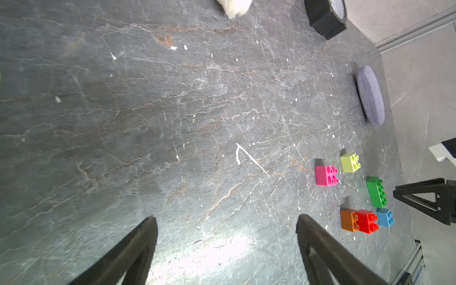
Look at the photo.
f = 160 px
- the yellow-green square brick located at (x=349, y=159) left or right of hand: right
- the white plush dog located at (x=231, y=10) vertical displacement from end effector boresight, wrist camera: 12.9 centimeters up
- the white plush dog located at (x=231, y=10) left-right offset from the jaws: 0.5 centimeters right
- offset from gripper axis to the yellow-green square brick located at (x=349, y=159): 25.4 centimeters right, then 10.3 centimeters down
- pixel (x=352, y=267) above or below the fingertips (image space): below
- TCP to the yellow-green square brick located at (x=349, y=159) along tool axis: 21.4 centimeters
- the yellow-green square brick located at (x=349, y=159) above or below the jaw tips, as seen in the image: above
